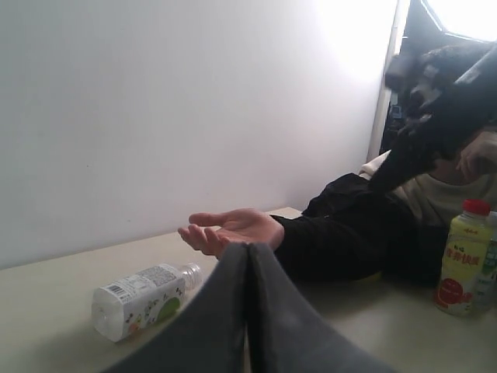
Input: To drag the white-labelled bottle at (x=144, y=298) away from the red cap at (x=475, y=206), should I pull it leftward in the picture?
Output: Yes
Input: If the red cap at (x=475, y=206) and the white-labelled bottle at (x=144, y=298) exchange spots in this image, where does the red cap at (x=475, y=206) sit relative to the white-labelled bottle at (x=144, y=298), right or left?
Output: Left
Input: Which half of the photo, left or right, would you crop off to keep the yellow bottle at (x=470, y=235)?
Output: Left
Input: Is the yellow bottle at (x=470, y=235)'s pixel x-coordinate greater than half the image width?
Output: Yes
